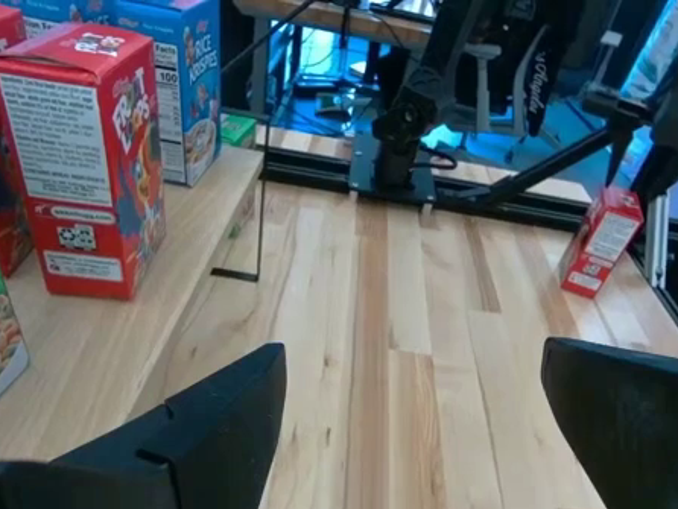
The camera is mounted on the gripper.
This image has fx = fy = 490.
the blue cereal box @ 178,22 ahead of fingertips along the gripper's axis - 0.238 m.
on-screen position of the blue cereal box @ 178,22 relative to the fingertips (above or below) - Above.
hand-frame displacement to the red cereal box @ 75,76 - Left 0.128 m, then up 0.065 m, then forward 0.113 m.
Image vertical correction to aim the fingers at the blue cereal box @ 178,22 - Up.
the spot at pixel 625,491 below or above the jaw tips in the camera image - Below.
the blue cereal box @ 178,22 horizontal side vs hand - Left.
